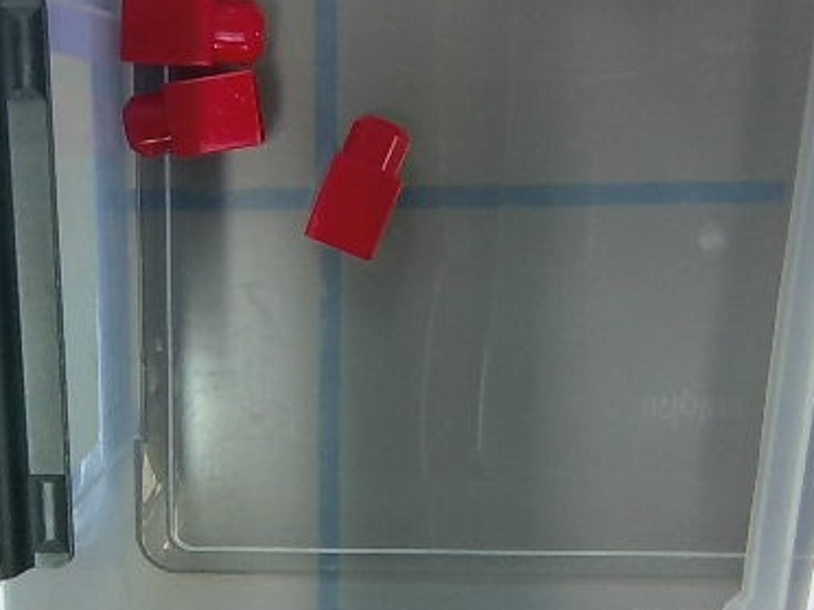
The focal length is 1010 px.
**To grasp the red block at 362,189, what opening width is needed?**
3.3 cm.

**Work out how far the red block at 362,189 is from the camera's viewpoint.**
41.8 cm.

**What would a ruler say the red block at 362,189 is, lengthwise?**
5.8 cm.

